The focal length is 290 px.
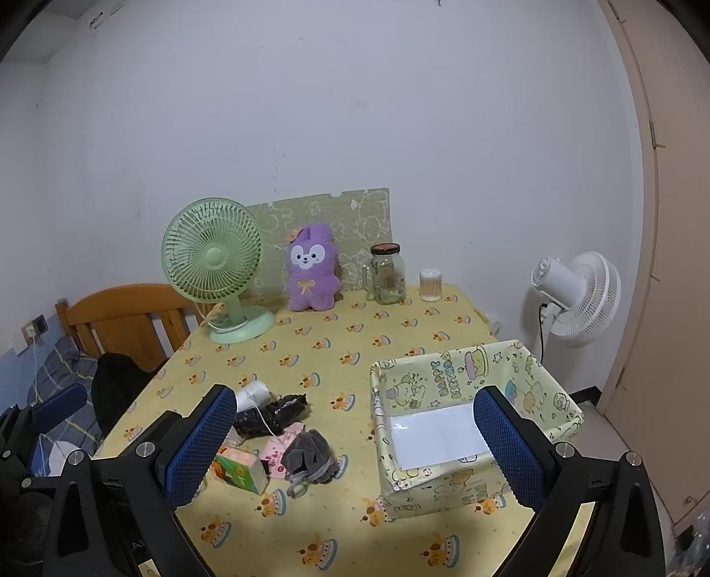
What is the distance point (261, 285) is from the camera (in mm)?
820

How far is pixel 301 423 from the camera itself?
35.9 centimetres

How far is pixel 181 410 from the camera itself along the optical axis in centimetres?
39.1

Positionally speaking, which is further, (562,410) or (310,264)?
(310,264)

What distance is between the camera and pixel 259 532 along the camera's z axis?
0.20m

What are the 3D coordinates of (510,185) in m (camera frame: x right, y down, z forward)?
(0.450, -0.306, 0.709)

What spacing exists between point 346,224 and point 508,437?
0.72 meters

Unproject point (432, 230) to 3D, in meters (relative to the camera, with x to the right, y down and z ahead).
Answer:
(0.213, -0.160, 0.764)

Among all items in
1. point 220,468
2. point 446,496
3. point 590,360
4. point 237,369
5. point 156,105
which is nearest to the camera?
point 446,496

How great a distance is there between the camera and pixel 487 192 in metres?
0.72

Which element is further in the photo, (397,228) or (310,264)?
(397,228)

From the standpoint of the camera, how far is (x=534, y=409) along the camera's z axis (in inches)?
10.16

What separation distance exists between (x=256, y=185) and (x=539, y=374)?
0.76 metres

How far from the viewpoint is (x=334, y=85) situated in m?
0.62

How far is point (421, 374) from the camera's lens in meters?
0.33

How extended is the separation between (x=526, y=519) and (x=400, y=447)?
6.91 inches

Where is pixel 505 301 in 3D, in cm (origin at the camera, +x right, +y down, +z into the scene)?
(48.2, 3.7, 83.4)

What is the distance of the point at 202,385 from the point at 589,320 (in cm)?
89.1

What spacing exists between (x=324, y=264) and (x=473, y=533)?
62.5 cm

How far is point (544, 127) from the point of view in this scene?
634mm

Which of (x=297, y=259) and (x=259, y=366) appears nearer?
(x=259, y=366)

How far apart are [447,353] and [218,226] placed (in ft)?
1.50

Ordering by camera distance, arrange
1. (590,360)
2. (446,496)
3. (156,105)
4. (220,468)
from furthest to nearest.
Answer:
1. (590,360)
2. (156,105)
3. (220,468)
4. (446,496)
